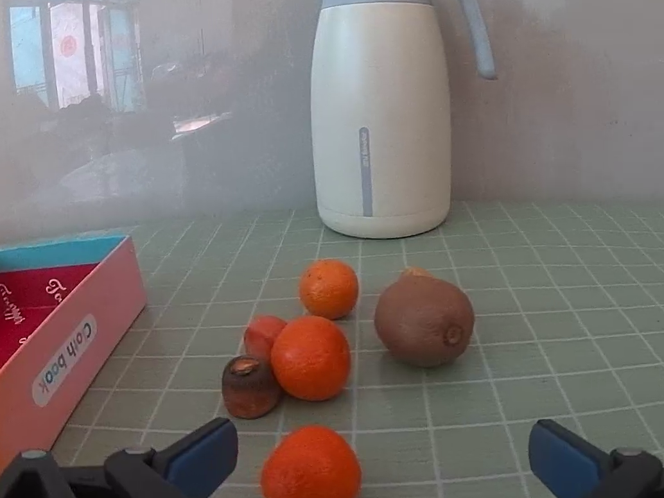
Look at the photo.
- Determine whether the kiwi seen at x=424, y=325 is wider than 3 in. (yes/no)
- no
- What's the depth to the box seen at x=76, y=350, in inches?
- about 9.1 in
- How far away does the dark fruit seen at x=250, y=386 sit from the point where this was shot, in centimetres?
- about 21.9 cm
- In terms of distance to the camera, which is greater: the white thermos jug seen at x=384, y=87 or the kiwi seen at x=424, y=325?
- the white thermos jug
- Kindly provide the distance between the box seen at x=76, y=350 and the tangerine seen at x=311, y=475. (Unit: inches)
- about 6.8 in
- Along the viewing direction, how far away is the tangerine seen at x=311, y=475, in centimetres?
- about 15.8 cm
